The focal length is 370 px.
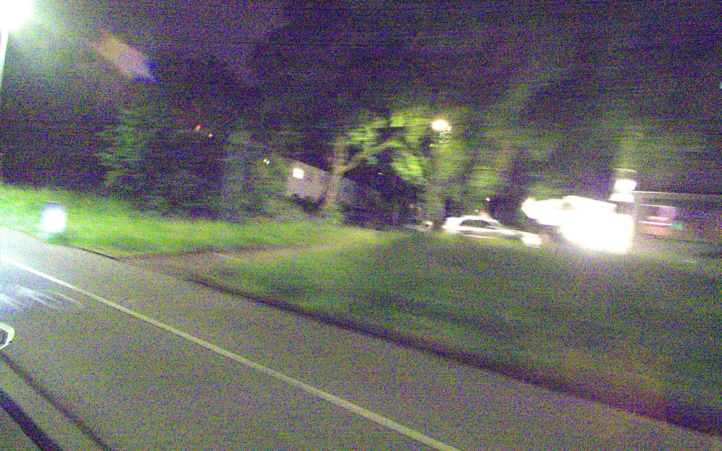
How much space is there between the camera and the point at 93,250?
9.49m

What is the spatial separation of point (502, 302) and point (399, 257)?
2486mm

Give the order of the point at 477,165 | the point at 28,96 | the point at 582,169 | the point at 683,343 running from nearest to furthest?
1. the point at 683,343
2. the point at 582,169
3. the point at 477,165
4. the point at 28,96

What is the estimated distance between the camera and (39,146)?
91.5 feet

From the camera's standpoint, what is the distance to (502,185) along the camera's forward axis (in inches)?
513

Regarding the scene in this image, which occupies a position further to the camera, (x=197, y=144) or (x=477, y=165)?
(x=197, y=144)

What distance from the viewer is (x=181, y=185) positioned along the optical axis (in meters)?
15.1

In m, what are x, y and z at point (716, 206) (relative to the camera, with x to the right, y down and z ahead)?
(14.43, -1.14, 15.14)

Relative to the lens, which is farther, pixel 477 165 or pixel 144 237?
pixel 477 165

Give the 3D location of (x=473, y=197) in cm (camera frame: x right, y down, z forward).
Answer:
(413, -139, 1386)

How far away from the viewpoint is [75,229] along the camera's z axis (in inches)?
426

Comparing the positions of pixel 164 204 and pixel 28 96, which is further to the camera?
pixel 28 96

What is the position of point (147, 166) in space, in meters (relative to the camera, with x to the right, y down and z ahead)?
(-9.61, -2.97, 16.59)

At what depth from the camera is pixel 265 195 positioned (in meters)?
18.0

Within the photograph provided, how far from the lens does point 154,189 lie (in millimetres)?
16379

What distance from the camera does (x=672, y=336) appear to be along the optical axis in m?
4.69

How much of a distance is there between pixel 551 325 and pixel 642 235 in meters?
14.9

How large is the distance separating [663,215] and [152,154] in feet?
72.9

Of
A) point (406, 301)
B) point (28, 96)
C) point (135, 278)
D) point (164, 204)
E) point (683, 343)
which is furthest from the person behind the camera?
point (28, 96)

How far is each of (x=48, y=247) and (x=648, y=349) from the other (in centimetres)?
1245

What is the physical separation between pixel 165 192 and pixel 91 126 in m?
20.6

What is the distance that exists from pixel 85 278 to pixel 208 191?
10.0m

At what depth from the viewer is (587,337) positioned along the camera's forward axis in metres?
4.69
